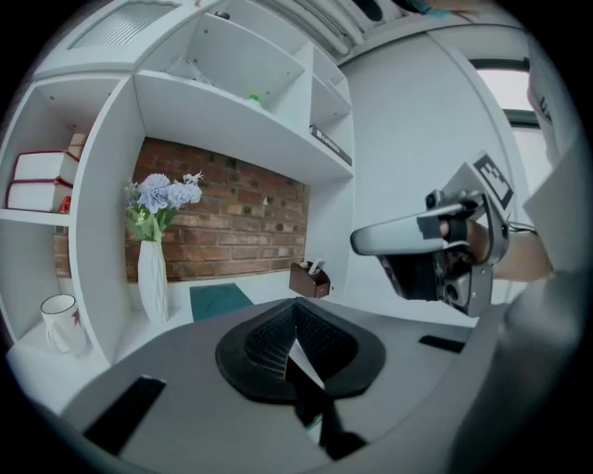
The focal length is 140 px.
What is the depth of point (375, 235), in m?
0.114
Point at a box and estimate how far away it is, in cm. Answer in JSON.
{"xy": [316, 285], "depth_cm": 51.6}
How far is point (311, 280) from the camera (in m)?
0.525
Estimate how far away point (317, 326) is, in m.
0.079
